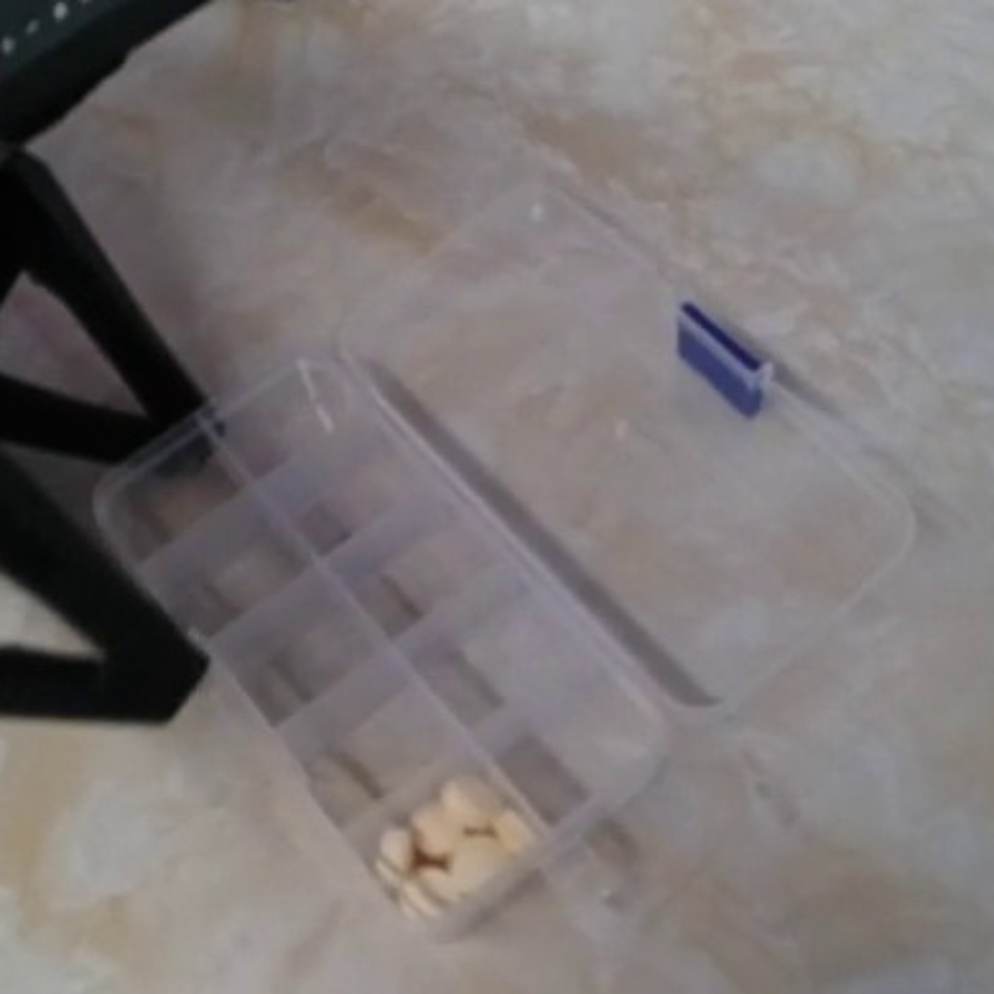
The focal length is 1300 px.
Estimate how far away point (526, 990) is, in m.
0.243
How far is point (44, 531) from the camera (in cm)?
19.6
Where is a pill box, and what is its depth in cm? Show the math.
Pixel: (495, 541)
Opposite edges: (265, 720), (751, 344)
Size in the image = sqrt((751 - 265)**2 + (720 - 344)**2) = 614 px
Physical size ~ 13.6 cm
Depth = focal length * physical size / size in the image = 1300 * 13.6 / 614 = 28.8 cm
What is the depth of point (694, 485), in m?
0.290
